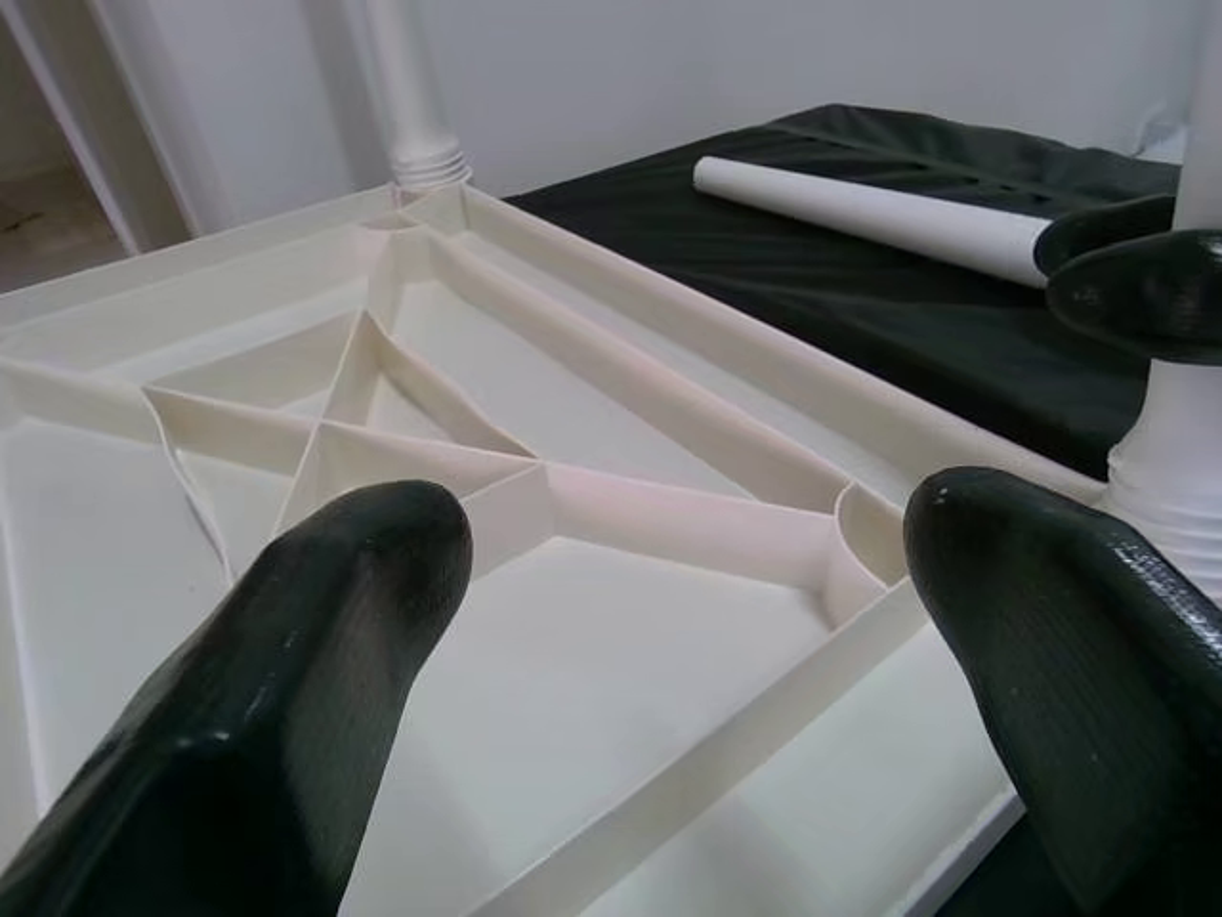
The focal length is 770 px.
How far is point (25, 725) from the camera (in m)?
0.21
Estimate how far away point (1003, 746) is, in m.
0.08
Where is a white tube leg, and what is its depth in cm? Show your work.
Pixel: (422, 144)
Edge pixels: (382, 101), (437, 83)
Apparent size = √((437 − 382)² + (101 − 83)²) = 58 px
Real size ≈ 3.6 cm
Distance = focal length × real size ÷ apparent size = 770 × 3.6 ÷ 58 = 47.8 cm
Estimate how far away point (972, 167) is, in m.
0.54
